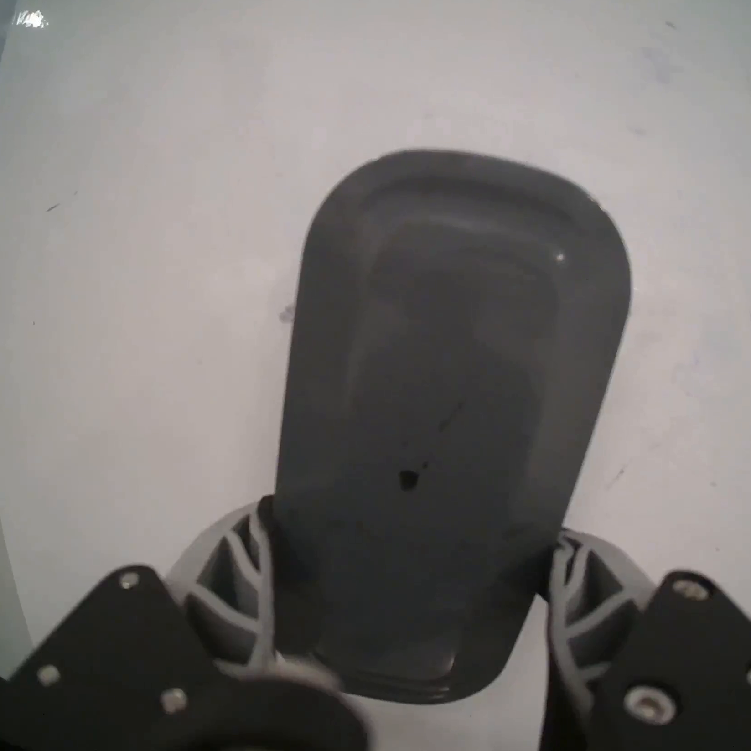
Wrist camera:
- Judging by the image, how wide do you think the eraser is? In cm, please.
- around 6.4 centimetres
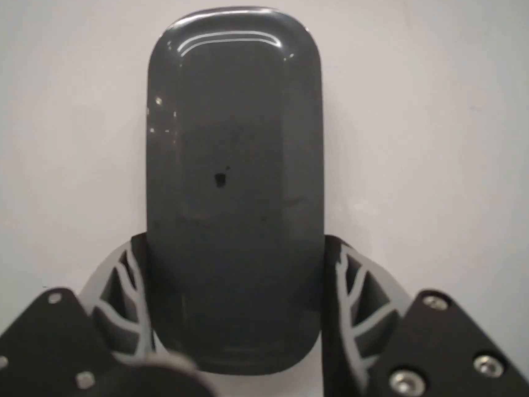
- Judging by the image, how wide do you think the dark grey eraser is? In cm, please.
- around 5.8 centimetres
